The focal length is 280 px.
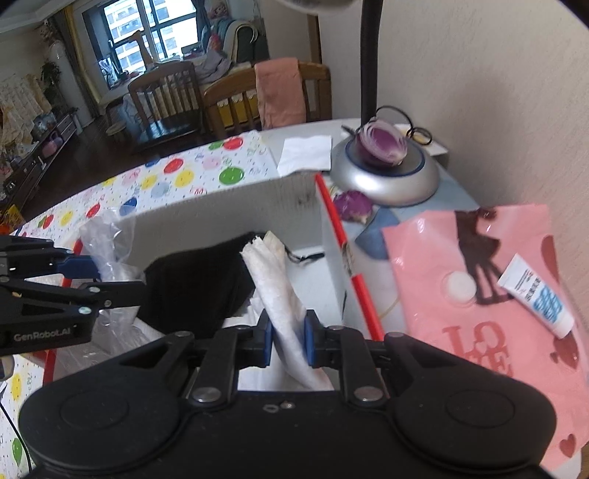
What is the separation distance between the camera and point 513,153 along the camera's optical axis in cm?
27.0

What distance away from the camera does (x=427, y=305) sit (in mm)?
243

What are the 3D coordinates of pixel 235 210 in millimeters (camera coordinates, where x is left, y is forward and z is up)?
(52, 256, 38)

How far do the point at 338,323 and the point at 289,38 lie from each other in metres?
1.857

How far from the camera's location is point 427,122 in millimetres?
442

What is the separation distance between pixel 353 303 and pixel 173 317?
157mm

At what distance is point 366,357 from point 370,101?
37.3 cm

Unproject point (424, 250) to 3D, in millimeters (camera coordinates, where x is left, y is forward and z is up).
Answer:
(-147, 276, -1)

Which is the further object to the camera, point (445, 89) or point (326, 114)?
point (326, 114)

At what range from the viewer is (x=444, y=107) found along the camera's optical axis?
1.236 ft

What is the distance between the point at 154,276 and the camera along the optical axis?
21.7 cm

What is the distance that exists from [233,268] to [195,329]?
0.228 ft

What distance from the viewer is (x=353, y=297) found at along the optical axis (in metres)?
0.174

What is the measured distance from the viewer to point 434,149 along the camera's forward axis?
0.415 m

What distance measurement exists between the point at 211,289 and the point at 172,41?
15.110 ft

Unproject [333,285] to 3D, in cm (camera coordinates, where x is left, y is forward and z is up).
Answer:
(-4.5, 28.1, -3.7)

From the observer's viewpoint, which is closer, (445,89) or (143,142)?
(445,89)

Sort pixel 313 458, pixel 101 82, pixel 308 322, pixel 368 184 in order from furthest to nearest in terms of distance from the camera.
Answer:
pixel 101 82
pixel 368 184
pixel 308 322
pixel 313 458

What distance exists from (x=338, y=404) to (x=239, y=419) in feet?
0.077

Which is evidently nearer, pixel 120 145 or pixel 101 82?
pixel 120 145

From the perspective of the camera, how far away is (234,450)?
0.043m

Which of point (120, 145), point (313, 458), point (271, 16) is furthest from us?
point (120, 145)

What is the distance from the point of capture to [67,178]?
217.3 cm
